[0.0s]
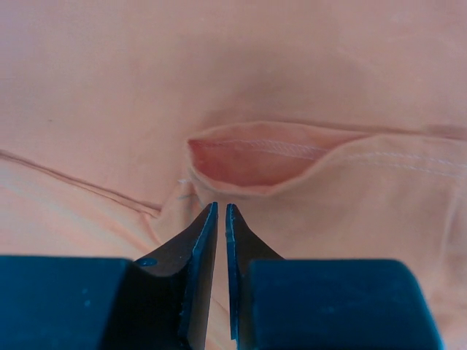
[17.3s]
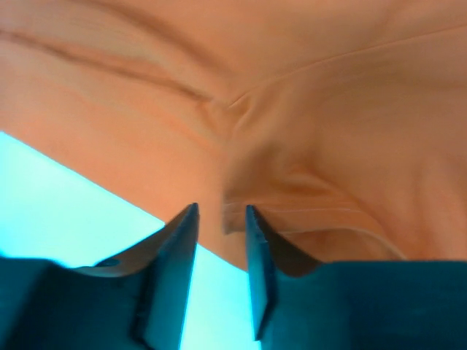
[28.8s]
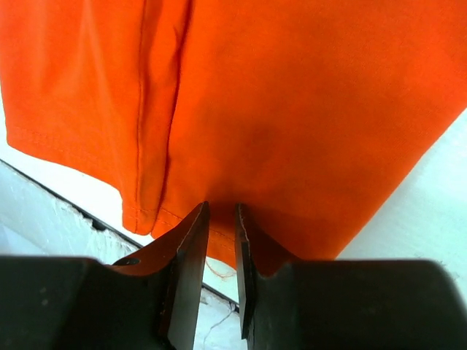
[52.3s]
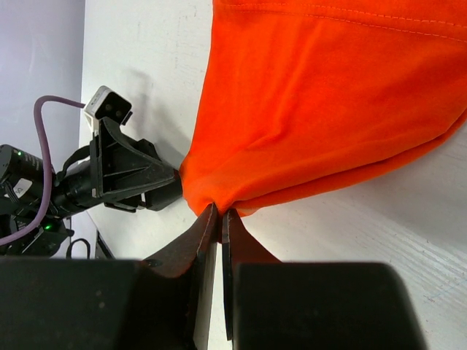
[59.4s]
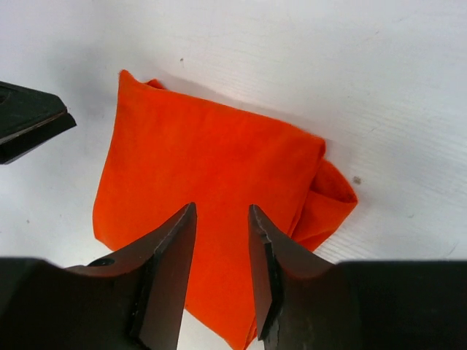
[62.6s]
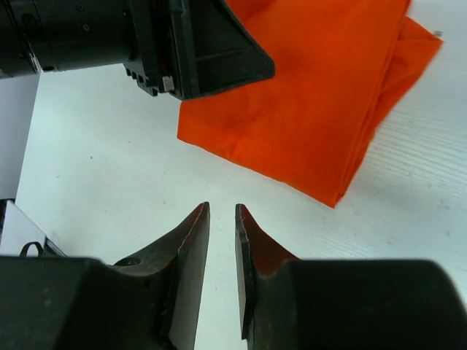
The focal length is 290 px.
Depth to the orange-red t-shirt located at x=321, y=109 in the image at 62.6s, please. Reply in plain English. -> That's 291 millimetres.
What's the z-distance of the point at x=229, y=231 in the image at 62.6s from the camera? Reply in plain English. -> The camera is 370 millimetres from the point at x=229, y=231 in the image at 62.6s.
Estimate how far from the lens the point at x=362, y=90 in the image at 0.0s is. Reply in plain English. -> The point at x=362, y=90 in the image at 0.0s sits about 147 millimetres away.
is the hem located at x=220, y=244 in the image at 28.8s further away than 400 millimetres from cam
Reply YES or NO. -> NO
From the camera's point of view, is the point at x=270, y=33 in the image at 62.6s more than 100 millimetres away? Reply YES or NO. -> YES
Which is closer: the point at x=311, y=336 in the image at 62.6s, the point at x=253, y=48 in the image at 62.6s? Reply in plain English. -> The point at x=311, y=336 in the image at 62.6s is in front.
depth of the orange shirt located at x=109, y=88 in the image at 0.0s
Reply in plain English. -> Around 176 millimetres.
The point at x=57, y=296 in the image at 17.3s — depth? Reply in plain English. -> The depth is 42 millimetres.
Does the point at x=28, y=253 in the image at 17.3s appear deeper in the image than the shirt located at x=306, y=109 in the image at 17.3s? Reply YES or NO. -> YES
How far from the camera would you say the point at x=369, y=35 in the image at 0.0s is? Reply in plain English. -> Around 139 millimetres.
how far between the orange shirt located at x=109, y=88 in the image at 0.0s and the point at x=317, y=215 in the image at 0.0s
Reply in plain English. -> That's roughly 150 millimetres.
